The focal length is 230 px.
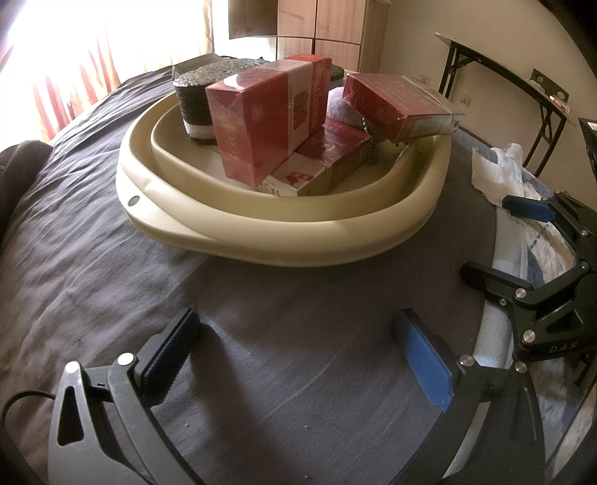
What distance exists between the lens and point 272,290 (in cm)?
11.8

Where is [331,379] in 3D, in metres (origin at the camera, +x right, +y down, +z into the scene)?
(0.018, 0.067, 0.094)

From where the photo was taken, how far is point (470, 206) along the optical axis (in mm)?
157

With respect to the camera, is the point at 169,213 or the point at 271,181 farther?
the point at 271,181

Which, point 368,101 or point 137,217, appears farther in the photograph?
point 368,101

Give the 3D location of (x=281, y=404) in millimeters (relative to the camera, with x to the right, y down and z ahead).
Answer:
(-6, 77, 87)

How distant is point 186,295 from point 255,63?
0.545 feet

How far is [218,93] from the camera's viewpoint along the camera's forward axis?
80 mm

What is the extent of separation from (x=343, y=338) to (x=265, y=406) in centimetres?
5.2

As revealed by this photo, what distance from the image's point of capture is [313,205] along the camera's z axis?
0.314ft

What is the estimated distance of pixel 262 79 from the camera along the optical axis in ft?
0.273

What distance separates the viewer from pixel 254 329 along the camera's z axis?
0.351ft

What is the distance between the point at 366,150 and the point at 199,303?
0.517ft

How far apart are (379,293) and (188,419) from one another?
4.84 inches

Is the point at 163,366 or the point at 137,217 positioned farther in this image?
the point at 137,217

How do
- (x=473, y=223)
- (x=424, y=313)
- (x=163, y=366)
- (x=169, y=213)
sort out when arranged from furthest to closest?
(x=473, y=223), (x=424, y=313), (x=169, y=213), (x=163, y=366)

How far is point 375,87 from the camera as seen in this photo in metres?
0.119

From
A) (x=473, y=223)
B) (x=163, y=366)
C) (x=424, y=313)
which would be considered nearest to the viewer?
(x=163, y=366)

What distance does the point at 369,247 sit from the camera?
0.085m

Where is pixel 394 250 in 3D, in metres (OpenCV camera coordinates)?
(0.063, 0.006, 0.133)

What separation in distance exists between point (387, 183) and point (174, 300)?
13.1 centimetres

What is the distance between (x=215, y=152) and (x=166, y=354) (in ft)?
0.448

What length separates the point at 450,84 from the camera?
112.3cm
